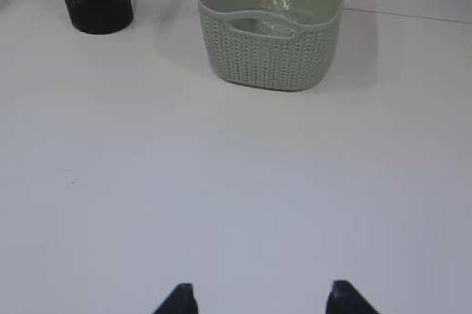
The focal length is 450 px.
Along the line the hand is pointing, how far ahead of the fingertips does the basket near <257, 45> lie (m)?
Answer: 0.391m
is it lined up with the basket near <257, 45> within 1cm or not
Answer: no
